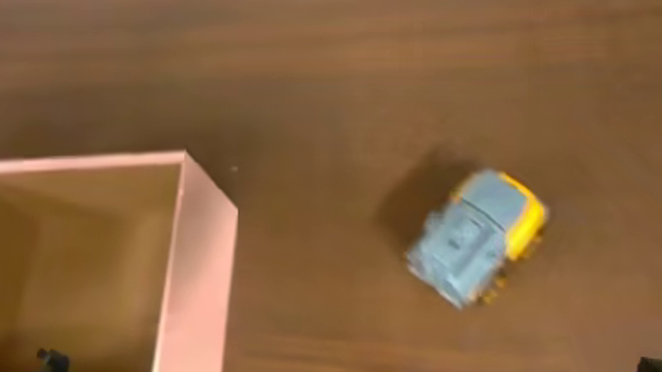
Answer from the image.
Query: Which of point (439, 79) or point (356, 359) is the shorter distance from the camera?
A) point (356, 359)
B) point (439, 79)
Result: A)
Query: If I'm looking through this camera, how far away is point (433, 211)?
A) 33.1in
B) 16.6in
C) 66.0in
Result: B)
Query: Report the depth value at point (310, 64).
A) 39.3in
B) 27.9in
C) 19.8in
Result: C)
